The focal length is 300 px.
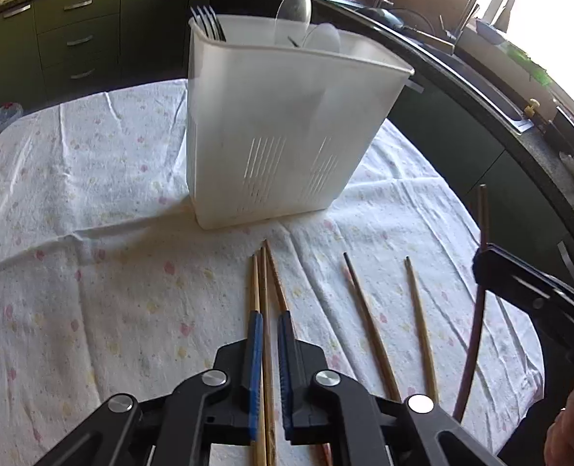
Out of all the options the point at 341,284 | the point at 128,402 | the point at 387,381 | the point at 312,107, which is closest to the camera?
the point at 128,402

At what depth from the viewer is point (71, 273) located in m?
0.186

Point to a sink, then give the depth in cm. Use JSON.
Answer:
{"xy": [490, 86], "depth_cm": 76.3}

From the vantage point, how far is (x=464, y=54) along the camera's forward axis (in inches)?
34.14

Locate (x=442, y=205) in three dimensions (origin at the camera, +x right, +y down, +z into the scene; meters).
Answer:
(0.208, -0.038, 0.360)

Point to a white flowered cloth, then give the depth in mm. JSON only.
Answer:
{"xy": [77, 245], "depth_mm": 198}

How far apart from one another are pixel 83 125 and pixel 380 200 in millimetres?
362

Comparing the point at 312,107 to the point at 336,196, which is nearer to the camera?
the point at 312,107

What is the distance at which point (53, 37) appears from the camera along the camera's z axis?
910mm

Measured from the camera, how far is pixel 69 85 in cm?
120.9

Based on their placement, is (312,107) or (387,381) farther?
(387,381)

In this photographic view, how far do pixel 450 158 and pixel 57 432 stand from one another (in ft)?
2.651

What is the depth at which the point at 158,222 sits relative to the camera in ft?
0.763

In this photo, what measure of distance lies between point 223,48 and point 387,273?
0.759 feet

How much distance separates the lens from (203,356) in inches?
7.25

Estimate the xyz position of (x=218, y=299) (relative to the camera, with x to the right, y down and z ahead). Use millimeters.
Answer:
(-50, 49, 211)

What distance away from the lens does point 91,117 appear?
0.291 meters

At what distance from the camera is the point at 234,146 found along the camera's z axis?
0.572 feet

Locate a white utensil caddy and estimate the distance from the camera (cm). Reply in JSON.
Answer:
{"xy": [280, 124], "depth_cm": 17.3}

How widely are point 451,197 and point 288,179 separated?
0.278 meters
